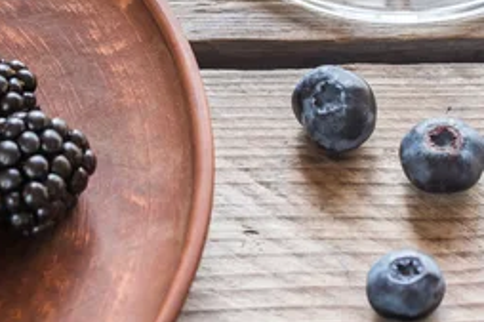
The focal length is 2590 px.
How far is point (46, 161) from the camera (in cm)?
43.5
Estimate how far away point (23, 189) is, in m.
0.43
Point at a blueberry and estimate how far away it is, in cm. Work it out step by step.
Pixel: (334, 107)
Endpoints: (305, 75), (364, 141)
Size in the image = sqrt((364 - 305)^2 + (141 - 75)^2) = 89 px
True size ≈ 1.6 cm
Distance from the camera = focal length * true size / size in the image = 2590 * 1.6 / 89 = 46.6 cm
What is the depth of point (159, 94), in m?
0.45
